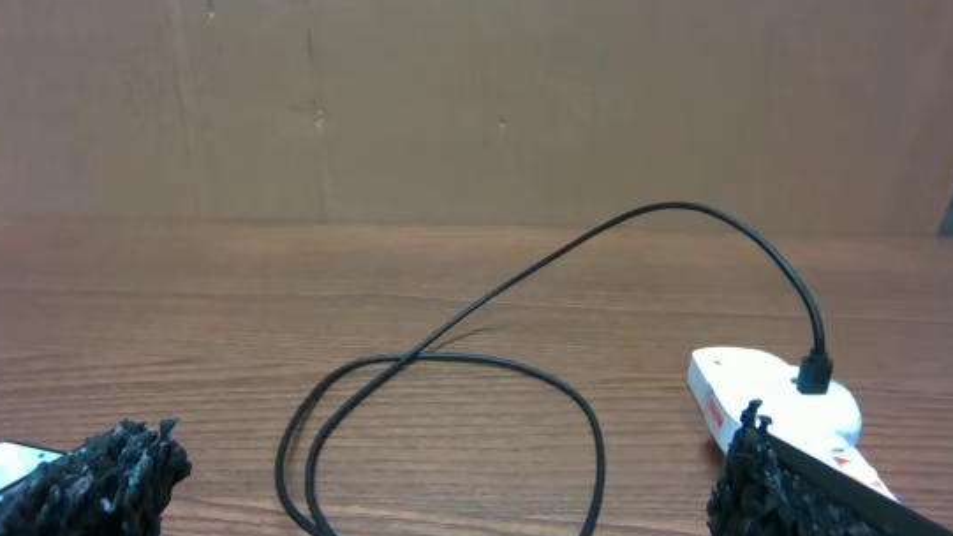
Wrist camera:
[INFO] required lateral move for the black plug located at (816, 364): Right
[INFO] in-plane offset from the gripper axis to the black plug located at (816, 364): 19 centimeters to the right, then 10 centimeters down
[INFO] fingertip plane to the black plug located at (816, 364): 17 centimeters
